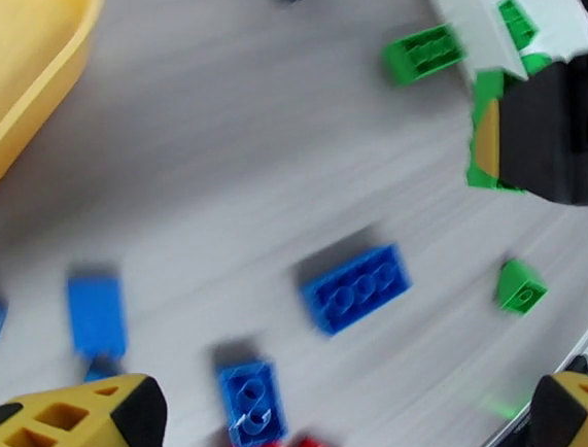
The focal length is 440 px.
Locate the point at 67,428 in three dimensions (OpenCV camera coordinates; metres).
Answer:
(-0.049, 0.044, 0.074)

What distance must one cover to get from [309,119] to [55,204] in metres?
0.167

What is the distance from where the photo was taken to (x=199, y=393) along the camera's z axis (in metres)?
0.232

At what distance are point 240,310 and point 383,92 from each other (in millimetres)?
181

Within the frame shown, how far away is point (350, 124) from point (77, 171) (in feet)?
0.587

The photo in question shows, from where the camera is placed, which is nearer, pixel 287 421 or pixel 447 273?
pixel 287 421

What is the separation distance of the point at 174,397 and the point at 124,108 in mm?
168

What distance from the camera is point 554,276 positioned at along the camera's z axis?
1.160ft

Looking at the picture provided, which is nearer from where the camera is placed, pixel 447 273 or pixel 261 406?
pixel 261 406

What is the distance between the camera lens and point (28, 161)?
20.9 centimetres

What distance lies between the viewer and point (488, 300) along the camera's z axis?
0.318 m

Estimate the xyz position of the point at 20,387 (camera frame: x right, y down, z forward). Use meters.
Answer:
(-0.160, 0.095, 0.193)

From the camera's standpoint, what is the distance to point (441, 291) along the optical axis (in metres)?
0.301

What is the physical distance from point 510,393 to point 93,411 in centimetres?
35.1

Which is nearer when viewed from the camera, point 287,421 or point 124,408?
point 124,408

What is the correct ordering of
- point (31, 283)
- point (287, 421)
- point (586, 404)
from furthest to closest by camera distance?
point (287, 421) > point (31, 283) > point (586, 404)

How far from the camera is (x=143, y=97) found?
23.8 centimetres

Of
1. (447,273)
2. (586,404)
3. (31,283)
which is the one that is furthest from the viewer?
(447,273)

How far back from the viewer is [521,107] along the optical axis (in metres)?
0.157

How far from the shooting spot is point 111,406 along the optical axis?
0.249 ft

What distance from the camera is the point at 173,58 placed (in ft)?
0.809

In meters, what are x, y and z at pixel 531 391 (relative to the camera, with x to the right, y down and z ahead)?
(0.213, 0.159, 0.329)

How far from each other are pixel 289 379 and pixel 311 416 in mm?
30
